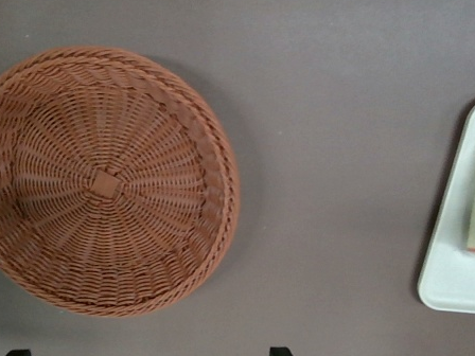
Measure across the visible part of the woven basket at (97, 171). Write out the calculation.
Real size ≈ 29.0 cm
Edge pixels: (98, 48), (98, 315)
Apparent size = 315 - 48 = 267 px
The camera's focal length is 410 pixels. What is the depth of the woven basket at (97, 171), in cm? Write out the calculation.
Depth = focal length * real size / apparent size = 410 * 29.0 / 267 = 44.5 cm
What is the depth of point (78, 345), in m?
0.55
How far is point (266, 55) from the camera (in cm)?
42.9
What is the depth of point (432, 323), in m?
0.53
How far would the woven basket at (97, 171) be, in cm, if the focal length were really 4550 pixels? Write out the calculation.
Depth = focal length * real size / apparent size = 4550 * 29.0 / 267 = 494.2 cm
